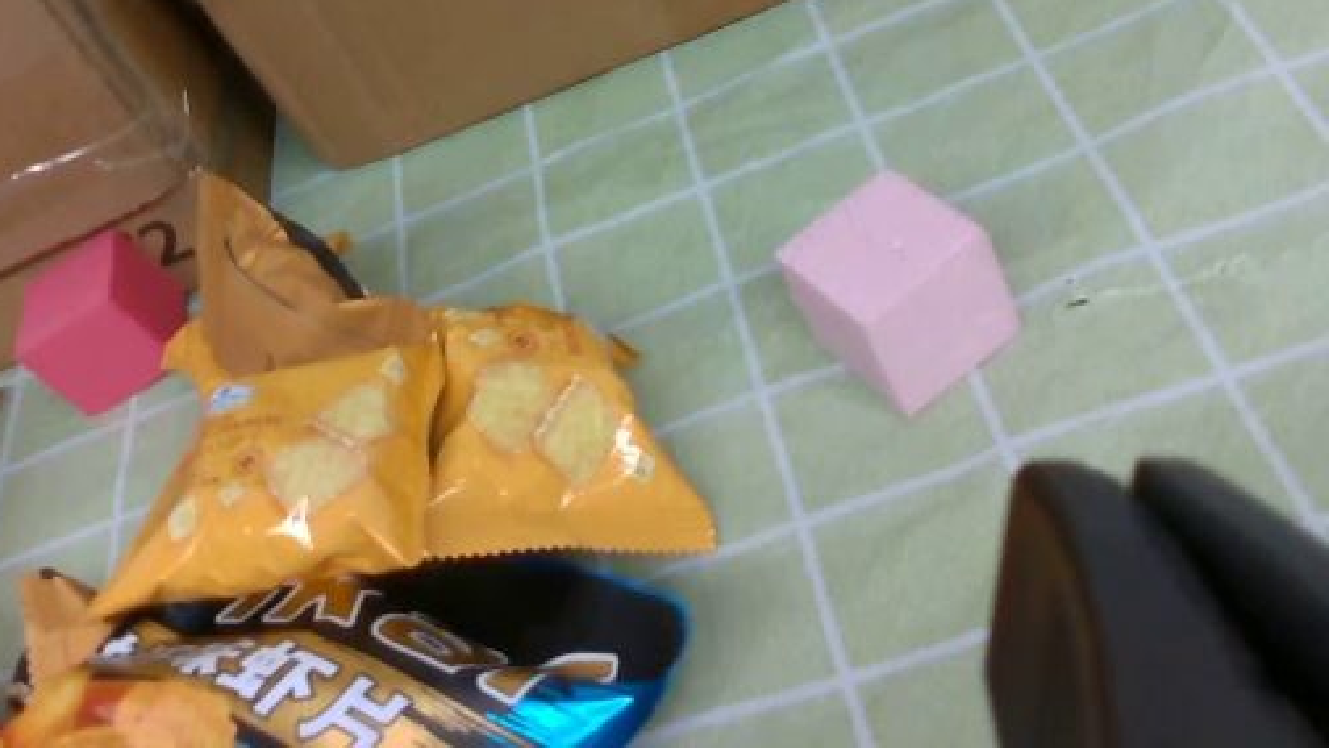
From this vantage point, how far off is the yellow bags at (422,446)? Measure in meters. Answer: 0.366 m
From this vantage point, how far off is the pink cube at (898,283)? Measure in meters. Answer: 0.365 m
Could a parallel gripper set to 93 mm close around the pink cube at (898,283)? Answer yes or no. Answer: yes
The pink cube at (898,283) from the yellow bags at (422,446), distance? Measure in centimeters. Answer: 11.5 cm
